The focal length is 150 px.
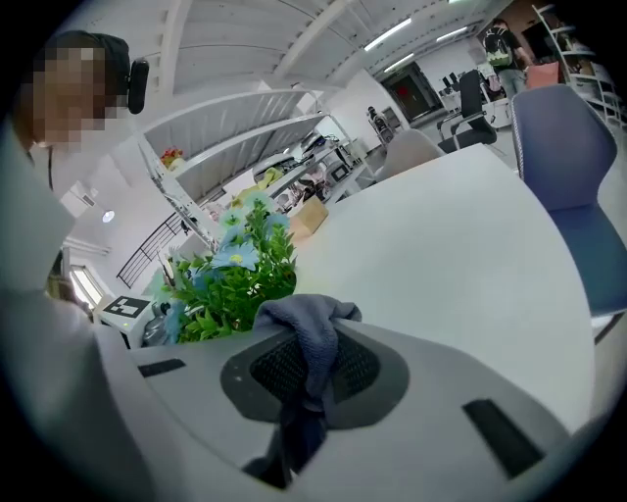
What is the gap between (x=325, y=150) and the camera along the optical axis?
1.31 meters

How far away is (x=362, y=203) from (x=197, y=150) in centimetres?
166.2

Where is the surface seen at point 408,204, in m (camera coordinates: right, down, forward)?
(0.170, -0.080, 0.247)

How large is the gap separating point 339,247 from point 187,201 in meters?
0.81

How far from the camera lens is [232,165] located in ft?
3.65

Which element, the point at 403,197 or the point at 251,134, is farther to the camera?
the point at 251,134

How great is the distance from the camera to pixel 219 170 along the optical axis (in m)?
0.99

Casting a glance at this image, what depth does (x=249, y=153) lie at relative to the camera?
3.818ft

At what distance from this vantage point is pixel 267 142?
1.23m

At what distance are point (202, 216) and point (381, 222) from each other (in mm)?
817

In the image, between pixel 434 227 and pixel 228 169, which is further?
pixel 228 169

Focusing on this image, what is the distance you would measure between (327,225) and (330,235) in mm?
73

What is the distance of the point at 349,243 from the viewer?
0.939 feet

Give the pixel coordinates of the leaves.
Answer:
[229, 274]

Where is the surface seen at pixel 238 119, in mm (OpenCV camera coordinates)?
(-803, -1303, 1118)

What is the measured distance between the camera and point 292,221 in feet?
1.53

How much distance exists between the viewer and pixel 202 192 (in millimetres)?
1051

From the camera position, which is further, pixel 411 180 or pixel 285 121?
pixel 285 121
